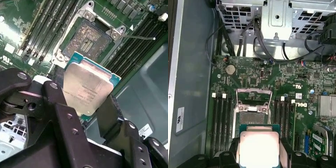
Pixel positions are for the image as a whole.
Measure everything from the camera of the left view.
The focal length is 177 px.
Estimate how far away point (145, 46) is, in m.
0.26
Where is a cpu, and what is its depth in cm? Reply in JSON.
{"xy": [88, 90], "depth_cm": 14.8}
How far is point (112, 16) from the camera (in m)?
0.24
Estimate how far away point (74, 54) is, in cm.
13.5
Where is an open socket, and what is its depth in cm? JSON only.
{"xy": [90, 38], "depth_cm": 25.4}
